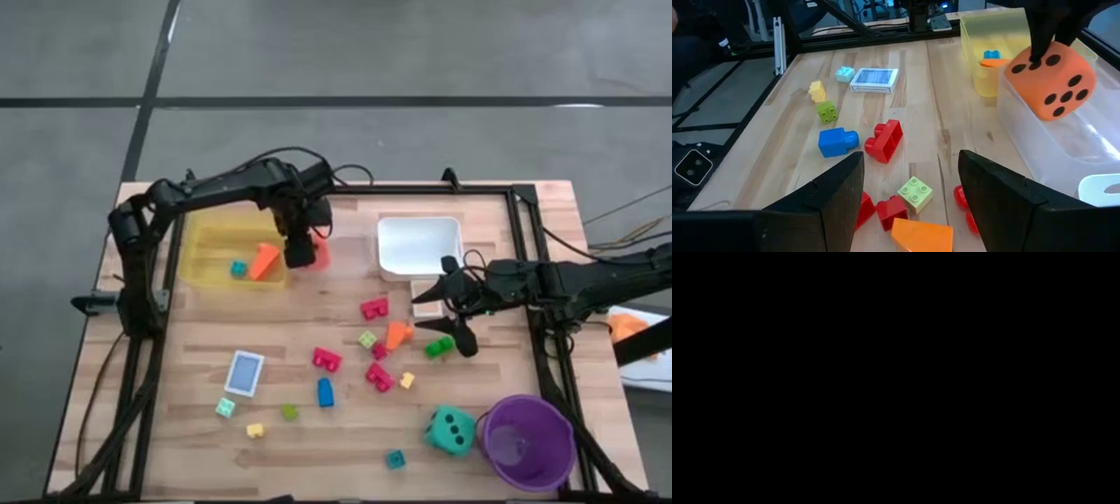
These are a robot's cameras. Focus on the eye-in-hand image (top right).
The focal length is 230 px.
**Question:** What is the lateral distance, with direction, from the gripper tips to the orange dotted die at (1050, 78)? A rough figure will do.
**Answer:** Estimate: 0.18 m right.

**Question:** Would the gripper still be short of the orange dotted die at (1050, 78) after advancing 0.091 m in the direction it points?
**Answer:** yep

